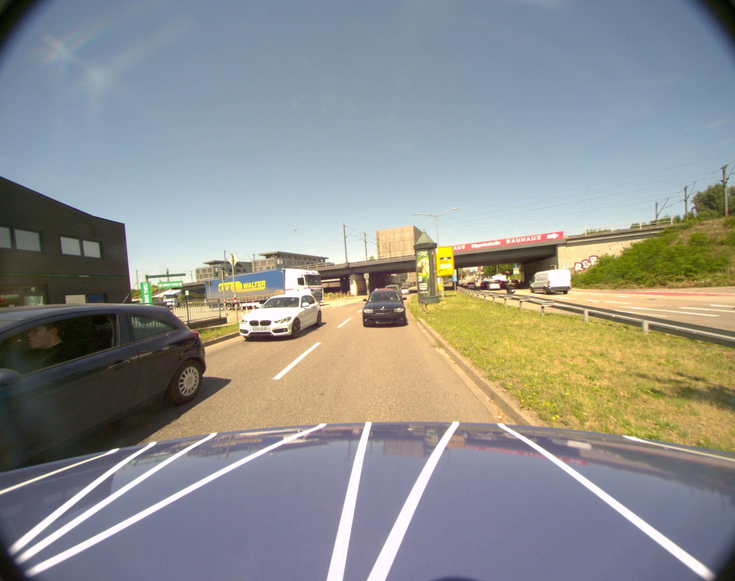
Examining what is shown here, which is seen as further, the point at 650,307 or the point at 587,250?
the point at 587,250

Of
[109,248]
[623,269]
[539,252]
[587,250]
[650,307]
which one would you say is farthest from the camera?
[539,252]

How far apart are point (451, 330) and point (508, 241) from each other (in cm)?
3701

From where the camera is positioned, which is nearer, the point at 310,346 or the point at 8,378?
the point at 8,378

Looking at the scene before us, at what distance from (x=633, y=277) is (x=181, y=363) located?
38131 millimetres

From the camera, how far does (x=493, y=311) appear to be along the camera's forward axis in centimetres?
1384

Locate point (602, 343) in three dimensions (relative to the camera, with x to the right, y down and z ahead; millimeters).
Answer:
(5609, 1202, 6207)

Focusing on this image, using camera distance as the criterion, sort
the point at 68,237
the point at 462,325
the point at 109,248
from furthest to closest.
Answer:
the point at 109,248, the point at 68,237, the point at 462,325

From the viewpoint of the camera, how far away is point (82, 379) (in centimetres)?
241

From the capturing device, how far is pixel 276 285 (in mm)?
26685

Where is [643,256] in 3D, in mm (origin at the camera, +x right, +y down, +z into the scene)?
(29529, -3945, 27739)

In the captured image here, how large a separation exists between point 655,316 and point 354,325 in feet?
42.2

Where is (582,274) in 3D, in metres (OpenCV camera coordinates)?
(28.88, -2.59, 34.88)

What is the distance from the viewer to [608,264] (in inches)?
1213

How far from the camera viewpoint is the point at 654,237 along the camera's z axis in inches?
1119

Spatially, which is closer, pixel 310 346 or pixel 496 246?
pixel 310 346

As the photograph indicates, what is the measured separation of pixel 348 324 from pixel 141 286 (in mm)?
14313

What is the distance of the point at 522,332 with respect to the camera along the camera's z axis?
26.1 feet

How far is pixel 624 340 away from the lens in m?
6.35

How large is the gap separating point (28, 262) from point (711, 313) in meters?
32.3

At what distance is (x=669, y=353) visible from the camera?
5.19 metres

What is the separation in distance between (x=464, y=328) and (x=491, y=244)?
119ft

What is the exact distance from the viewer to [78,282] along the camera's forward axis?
1549 cm
